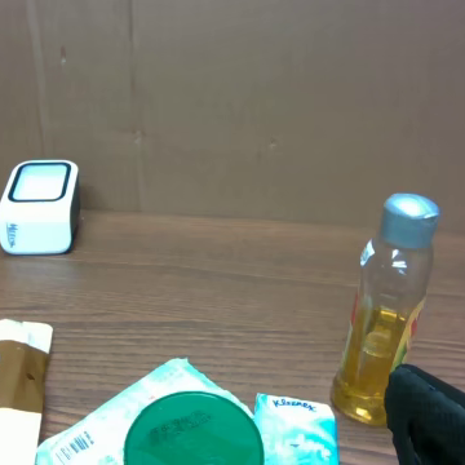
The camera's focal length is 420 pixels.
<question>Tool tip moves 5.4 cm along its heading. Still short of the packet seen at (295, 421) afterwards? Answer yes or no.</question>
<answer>Yes.</answer>
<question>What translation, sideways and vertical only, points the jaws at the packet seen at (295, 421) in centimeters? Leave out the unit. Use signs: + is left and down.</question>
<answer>[-7.0, 15.4]</answer>
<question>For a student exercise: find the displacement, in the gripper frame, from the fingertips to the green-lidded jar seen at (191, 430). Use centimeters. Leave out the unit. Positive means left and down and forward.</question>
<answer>[-0.2, 9.1, 6.3]</answer>
